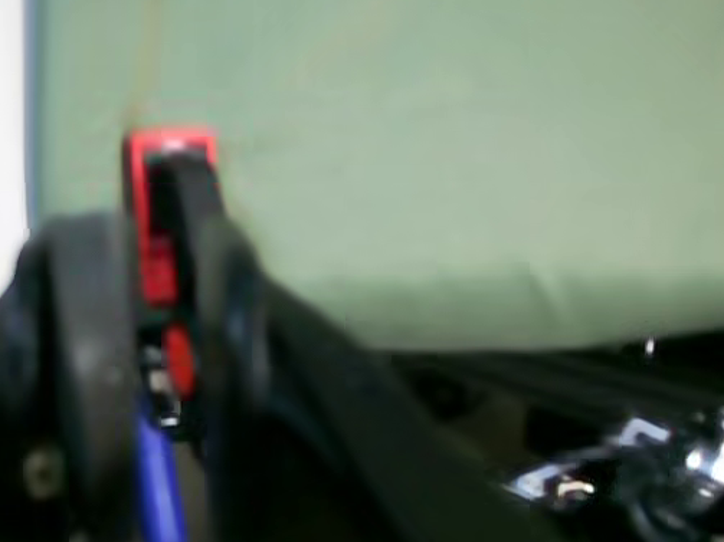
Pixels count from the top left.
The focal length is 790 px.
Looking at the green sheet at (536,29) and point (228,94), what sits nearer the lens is point (228,94).
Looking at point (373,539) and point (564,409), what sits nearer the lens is point (373,539).
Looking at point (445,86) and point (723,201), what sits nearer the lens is point (445,86).
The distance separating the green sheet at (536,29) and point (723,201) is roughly 0.126 meters.
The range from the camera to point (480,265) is 0.321 meters.
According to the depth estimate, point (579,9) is 0.339 meters from the camera.
